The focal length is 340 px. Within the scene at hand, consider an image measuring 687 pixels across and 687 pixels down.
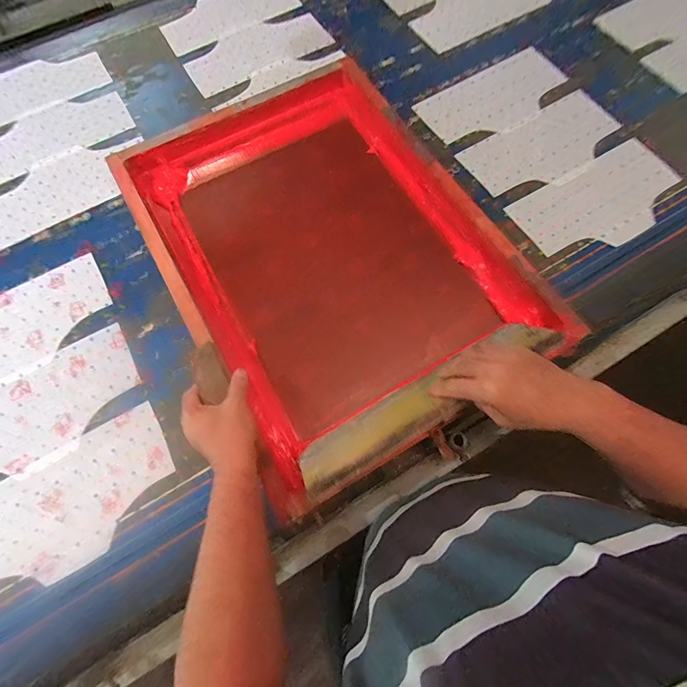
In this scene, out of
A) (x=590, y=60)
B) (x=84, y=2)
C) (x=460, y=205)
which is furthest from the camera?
(x=84, y=2)

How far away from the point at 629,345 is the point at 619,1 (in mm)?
1205

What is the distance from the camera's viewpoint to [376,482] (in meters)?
0.513

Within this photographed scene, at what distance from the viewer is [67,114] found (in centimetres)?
74.7

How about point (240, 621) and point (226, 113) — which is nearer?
point (240, 621)

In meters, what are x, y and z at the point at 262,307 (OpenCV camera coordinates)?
(-0.137, -0.061, 0.573)

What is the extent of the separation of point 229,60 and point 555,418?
97.1cm

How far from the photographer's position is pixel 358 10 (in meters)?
0.822

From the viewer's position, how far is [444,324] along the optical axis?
557 millimetres

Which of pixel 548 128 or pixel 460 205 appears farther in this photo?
pixel 548 128

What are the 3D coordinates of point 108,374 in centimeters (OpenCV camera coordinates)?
(-38.4, 5.0, 55.5)

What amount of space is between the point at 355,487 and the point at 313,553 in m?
0.107

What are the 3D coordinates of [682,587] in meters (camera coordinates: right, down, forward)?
(0.204, 0.146, 0.203)

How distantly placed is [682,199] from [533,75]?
394 millimetres

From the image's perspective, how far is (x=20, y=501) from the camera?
497 mm

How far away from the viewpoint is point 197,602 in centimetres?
33.3

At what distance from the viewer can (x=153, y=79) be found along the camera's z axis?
769mm

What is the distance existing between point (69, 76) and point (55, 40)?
193mm

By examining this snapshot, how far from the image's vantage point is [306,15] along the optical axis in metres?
0.830

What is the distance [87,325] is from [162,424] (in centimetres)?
23.2

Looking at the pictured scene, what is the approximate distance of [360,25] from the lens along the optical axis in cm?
80.8

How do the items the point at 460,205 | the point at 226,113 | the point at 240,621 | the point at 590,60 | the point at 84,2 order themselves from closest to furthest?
1. the point at 240,621
2. the point at 460,205
3. the point at 226,113
4. the point at 590,60
5. the point at 84,2
